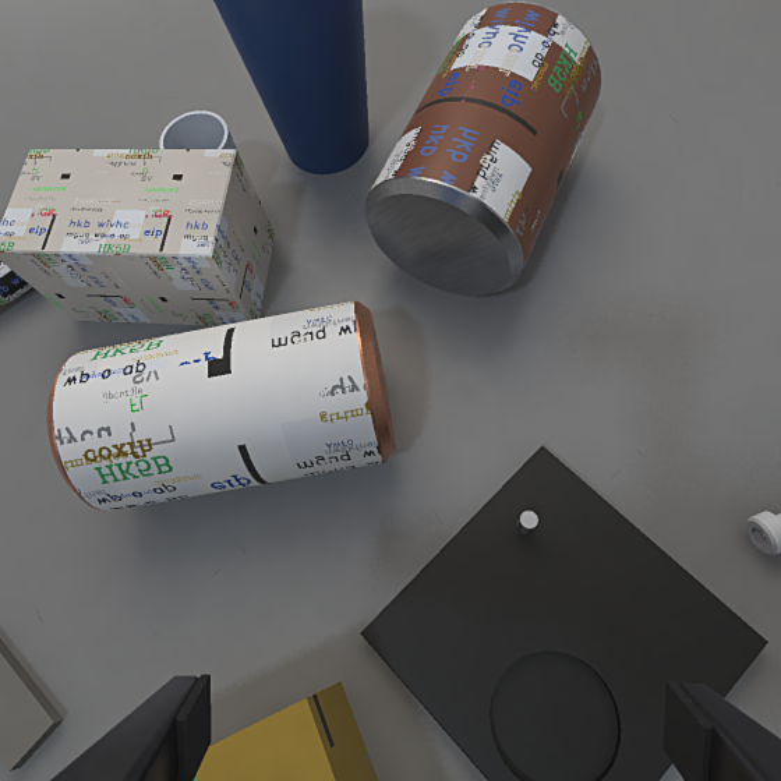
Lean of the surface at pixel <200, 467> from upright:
29 deg
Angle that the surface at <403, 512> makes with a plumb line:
90 deg
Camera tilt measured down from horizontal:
68 deg
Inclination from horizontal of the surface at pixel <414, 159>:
24 deg
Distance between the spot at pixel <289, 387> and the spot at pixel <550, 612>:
13 centimetres
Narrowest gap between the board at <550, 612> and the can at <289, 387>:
4 centimetres
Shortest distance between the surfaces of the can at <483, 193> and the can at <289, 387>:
4 centimetres
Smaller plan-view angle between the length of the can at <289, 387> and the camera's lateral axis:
9 deg
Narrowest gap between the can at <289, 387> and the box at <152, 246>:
2 centimetres
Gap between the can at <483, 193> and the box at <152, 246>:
5 centimetres
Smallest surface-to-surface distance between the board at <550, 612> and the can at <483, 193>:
7 centimetres
